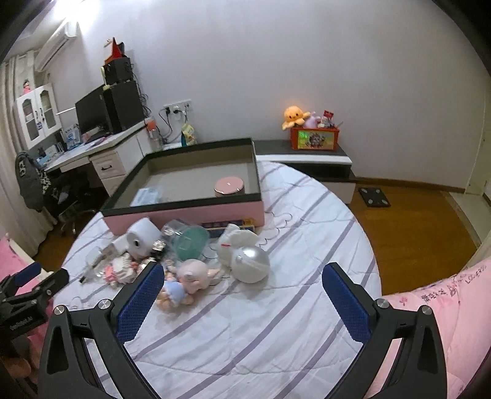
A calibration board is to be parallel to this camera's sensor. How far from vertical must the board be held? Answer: 37°.
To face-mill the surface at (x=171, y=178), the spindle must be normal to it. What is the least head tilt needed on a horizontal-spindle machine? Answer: 89°.
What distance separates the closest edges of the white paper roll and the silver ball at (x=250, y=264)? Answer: 4.4 in.
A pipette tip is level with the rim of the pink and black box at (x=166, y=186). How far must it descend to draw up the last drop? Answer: 2.1 in.
